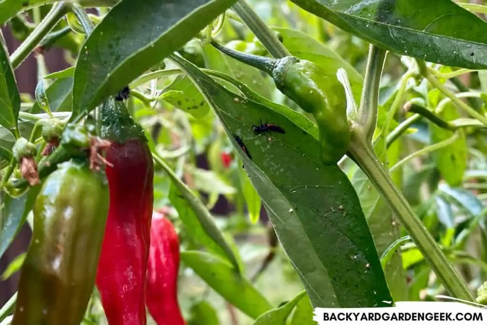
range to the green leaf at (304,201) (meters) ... 0.256
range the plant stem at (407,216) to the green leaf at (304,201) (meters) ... 0.031
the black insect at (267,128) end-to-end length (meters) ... 0.010
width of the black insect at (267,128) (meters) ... 0.003
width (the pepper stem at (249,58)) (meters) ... 0.003
